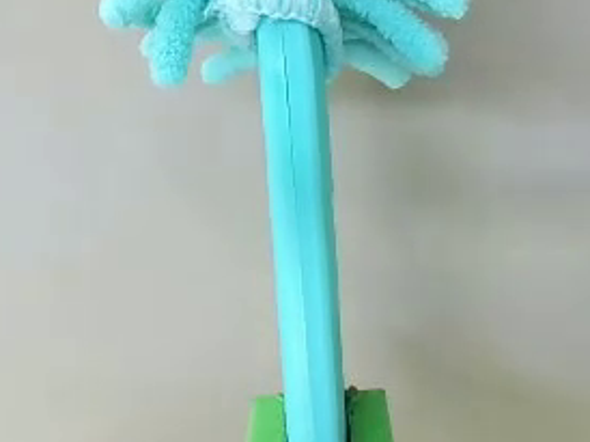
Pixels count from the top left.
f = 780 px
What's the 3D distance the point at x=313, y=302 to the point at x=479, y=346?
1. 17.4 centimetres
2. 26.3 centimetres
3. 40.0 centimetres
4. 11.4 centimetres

4

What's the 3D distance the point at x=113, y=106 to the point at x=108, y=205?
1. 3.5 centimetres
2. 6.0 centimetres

1

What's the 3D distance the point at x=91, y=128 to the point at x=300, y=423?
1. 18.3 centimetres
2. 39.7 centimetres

1

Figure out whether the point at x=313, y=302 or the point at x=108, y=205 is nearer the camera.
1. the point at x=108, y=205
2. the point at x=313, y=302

2

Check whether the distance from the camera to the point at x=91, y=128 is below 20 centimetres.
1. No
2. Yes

1

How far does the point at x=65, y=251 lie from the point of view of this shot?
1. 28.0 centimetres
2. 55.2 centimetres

1

